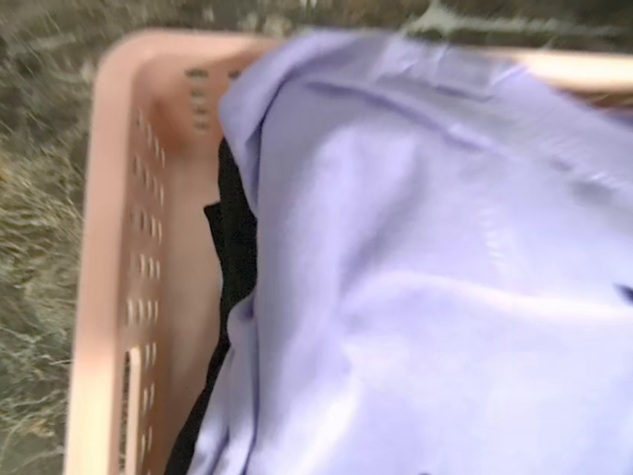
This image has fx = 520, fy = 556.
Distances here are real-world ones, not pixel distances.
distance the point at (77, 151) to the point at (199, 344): 10 cm
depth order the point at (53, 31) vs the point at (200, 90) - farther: the point at (53, 31)
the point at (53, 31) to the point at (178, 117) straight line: 9 cm
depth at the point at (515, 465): 17 cm
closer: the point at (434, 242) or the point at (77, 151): the point at (434, 242)
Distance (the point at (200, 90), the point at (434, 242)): 10 cm
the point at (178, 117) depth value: 20 cm
